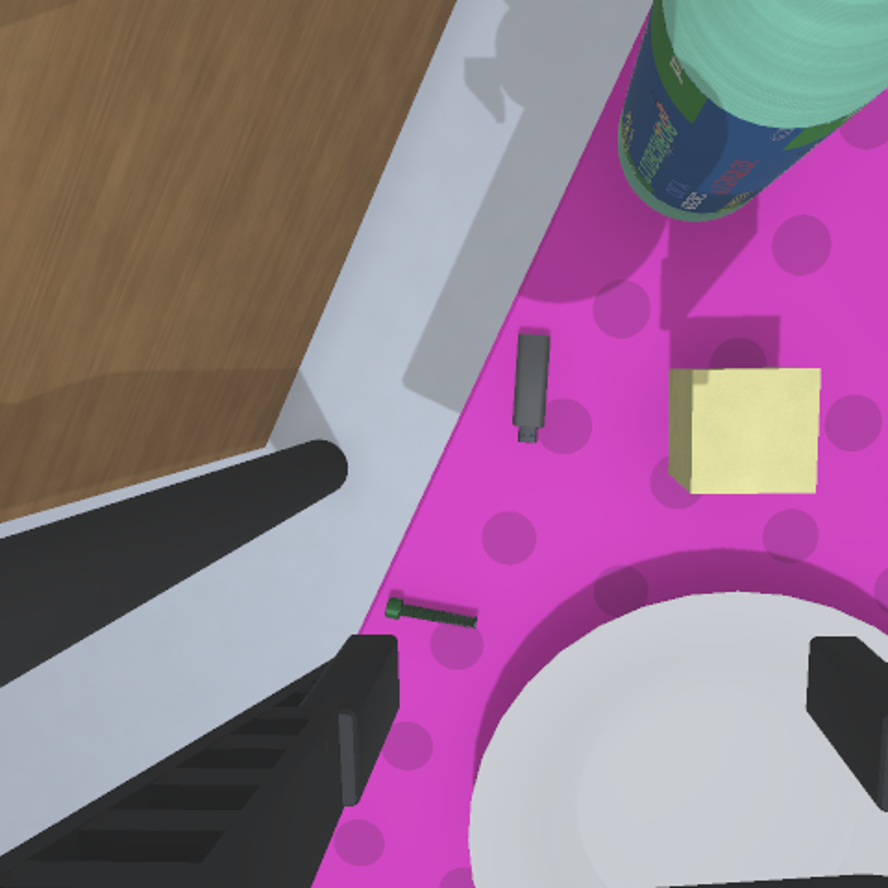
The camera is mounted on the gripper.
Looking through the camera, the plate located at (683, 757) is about 287 mm away.
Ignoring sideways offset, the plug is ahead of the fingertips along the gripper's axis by 156 mm.
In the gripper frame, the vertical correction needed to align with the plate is 122 mm down.
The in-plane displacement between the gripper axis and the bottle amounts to 37 mm to the right and 118 mm up.
